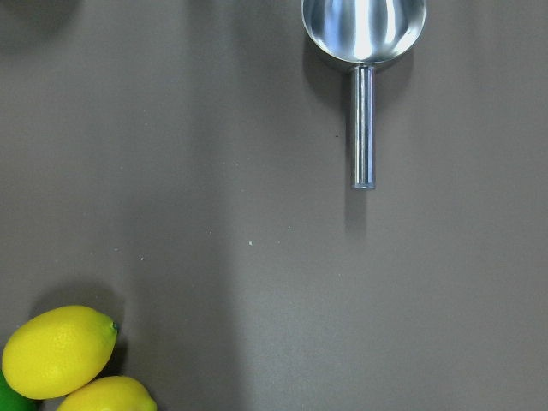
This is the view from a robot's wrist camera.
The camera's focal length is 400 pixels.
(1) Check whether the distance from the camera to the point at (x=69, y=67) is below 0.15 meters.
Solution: no
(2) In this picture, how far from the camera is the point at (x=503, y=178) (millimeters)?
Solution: 346 millimeters
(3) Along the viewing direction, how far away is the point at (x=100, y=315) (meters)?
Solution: 0.33 meters
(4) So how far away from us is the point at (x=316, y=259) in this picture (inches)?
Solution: 14 inches
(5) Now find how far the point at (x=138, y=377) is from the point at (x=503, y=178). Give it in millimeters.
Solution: 370 millimeters
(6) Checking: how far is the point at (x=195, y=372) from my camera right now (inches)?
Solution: 14 inches
